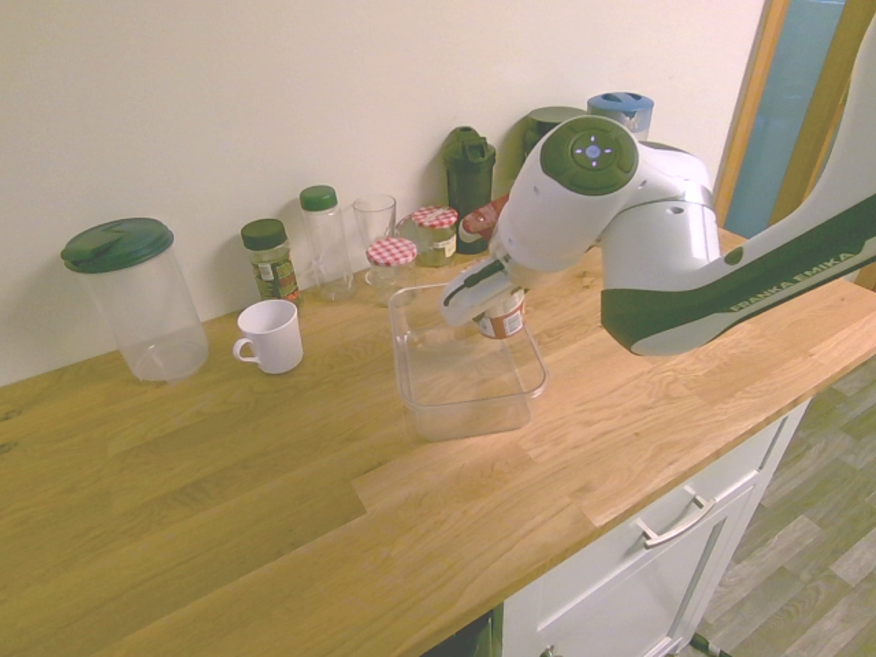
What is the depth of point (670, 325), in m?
0.407
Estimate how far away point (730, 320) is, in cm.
40.2
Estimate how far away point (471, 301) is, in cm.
54.3
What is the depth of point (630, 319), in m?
0.423
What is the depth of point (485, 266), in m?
0.553
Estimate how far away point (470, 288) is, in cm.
53.0
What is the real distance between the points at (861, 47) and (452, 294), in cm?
34.5
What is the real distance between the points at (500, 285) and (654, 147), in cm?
18.9
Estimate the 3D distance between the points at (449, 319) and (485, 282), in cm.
6.3
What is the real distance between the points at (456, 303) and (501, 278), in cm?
5.3
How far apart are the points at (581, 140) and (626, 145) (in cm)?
3.3
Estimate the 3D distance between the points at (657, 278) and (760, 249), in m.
0.077
